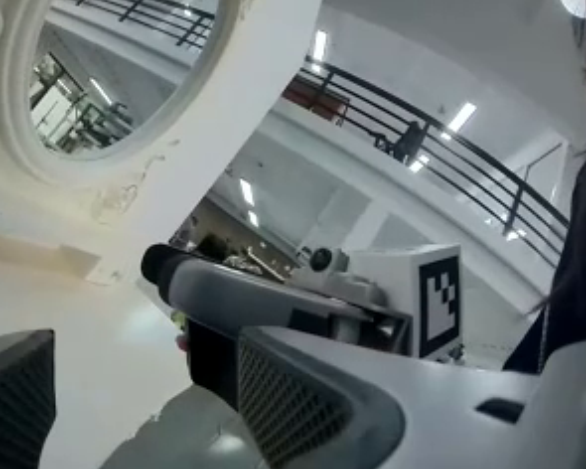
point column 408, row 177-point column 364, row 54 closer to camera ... Point column 408, row 177
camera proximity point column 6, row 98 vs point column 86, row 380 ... Point column 6, row 98
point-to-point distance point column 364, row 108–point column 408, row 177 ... 115 centimeters
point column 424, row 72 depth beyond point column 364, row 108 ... 92 centimeters
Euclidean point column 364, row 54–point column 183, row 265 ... 568 centimeters
